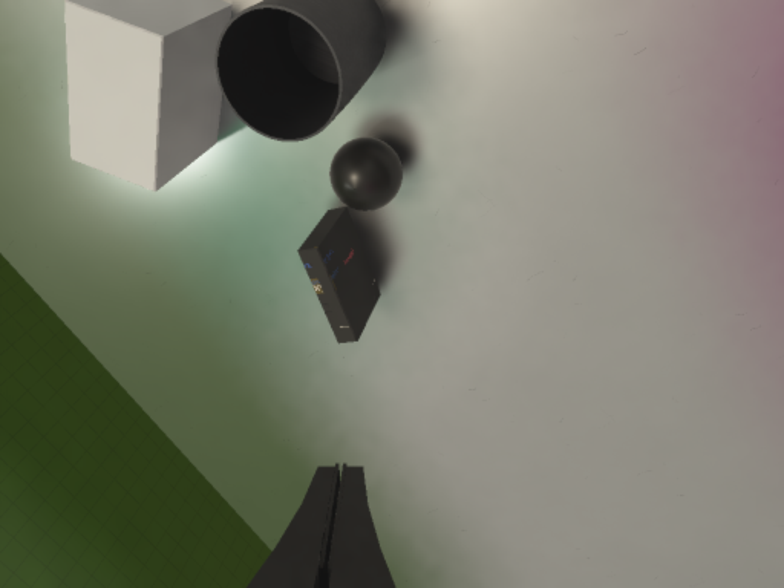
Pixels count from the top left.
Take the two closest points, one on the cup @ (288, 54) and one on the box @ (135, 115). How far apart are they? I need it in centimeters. 3
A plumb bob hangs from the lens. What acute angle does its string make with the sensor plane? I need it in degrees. 52
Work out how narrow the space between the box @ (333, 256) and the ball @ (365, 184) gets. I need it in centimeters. 2
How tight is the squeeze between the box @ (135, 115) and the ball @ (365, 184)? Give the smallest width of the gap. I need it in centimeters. 8
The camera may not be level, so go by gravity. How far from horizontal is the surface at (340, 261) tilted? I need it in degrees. 90
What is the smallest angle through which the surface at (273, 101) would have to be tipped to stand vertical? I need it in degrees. 1
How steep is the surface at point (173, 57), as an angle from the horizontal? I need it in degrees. 90
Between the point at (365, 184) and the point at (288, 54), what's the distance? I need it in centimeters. 9
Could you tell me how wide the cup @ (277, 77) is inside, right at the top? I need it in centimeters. 6
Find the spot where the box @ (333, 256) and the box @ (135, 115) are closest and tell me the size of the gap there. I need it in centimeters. 8
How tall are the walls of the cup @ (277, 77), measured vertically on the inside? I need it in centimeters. 8
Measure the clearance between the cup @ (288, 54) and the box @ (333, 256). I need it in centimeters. 8
